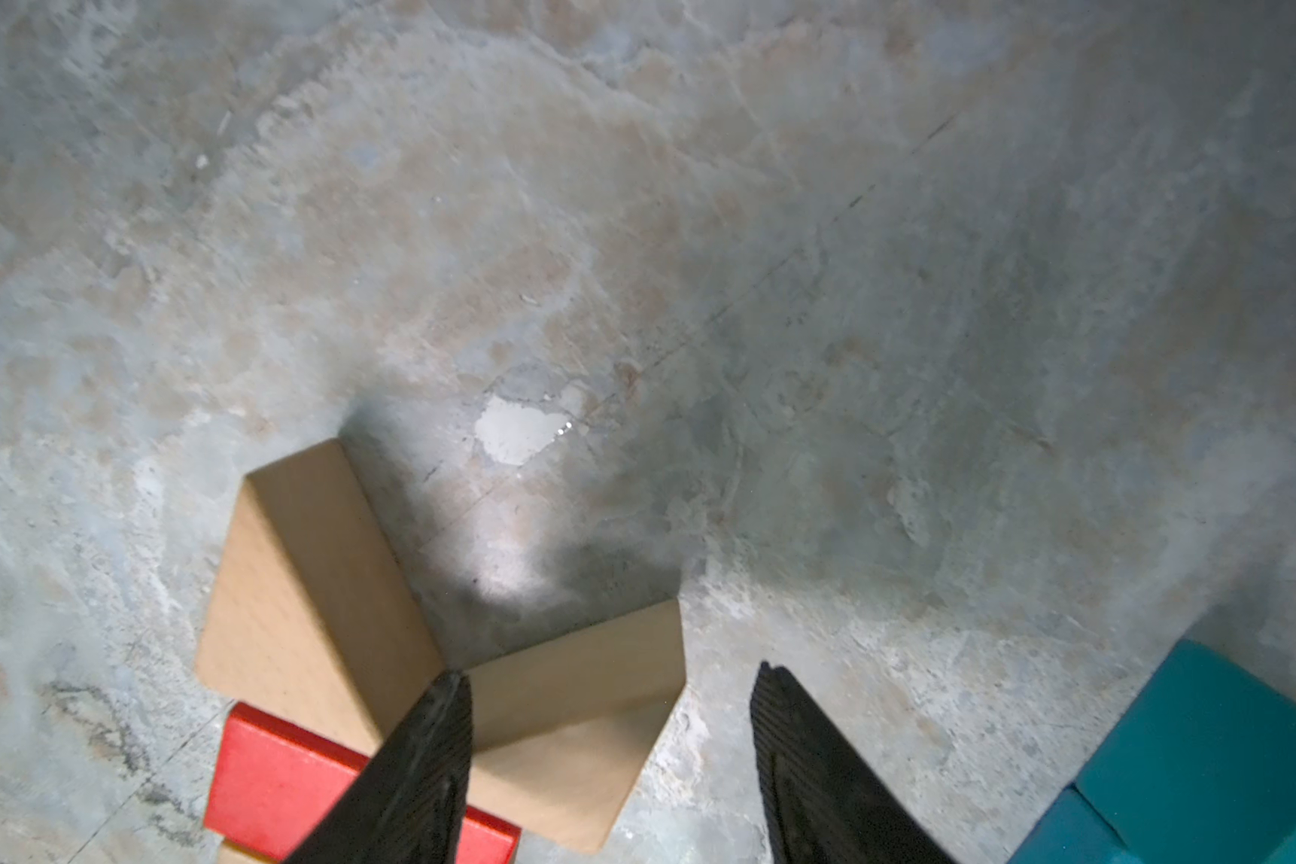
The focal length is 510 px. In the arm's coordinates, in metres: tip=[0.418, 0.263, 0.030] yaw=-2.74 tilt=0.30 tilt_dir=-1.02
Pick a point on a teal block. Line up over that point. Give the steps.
Teal block: at (1194, 779)
Going straight down, the gripper lands at: (605, 736)
Error right in the picture ≈ 0.119 m
Error up in the picture ≈ -0.012 m
Picture right, in the arm's axes = (cos(yaw), sin(yaw)) = (cos(-2.74), sin(-2.74)) = (-0.920, -0.391)
Picture up, in the arm's axes = (-sin(yaw), cos(yaw)) = (0.391, -0.920)
Move = error right · picture right + error up · picture up = 0.119 · (-0.920, -0.391) + (-0.012) · (0.391, -0.920) = (-0.114, -0.035) m
Goal = tip + move = (0.418, 0.263) + (-0.114, -0.035) = (0.304, 0.228) m
Length of the move = √((-0.114)² + (-0.035)²) = 0.119 m
Lined up to begin with (within 0.02 m)? 0.119 ≥ 0.02, so no
